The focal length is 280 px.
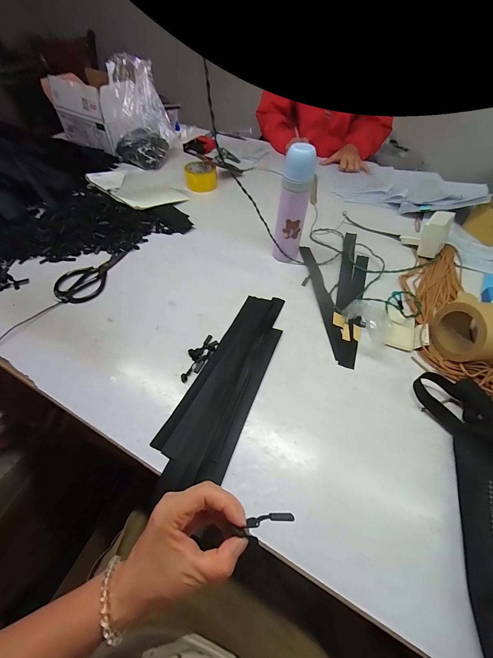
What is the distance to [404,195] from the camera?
0.887m

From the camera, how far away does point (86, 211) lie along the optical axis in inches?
27.47

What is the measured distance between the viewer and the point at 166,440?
0.418 meters

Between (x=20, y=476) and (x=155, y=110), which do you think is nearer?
(x=20, y=476)

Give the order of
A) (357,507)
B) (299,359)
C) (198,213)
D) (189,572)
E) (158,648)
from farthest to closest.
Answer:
(198,213), (299,359), (357,507), (158,648), (189,572)

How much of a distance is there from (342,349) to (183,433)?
1.066 ft

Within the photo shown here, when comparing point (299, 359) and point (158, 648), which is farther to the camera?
point (299, 359)

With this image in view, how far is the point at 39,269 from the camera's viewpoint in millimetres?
643

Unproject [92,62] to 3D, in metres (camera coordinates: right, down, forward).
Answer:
(-1.084, -1.881, 1.955)

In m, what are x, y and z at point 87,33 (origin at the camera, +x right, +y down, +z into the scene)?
(-1.055, -1.957, 1.834)

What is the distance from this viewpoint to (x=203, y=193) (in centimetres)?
91.2

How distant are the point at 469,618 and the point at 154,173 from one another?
47.11 inches

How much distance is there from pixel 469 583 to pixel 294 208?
64.8cm

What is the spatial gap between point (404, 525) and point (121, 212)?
89.1cm

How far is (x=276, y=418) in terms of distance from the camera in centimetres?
45.0

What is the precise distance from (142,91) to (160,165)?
26.2cm

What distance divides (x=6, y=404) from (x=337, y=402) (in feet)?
2.265

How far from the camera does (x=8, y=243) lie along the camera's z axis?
64.9cm

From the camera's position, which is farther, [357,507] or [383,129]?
[383,129]

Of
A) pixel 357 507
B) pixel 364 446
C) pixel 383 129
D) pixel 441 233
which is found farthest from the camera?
pixel 383 129

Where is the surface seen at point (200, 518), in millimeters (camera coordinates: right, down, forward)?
(-47, 194, 283)

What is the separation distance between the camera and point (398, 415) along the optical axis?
461 millimetres

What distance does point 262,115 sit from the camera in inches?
45.85
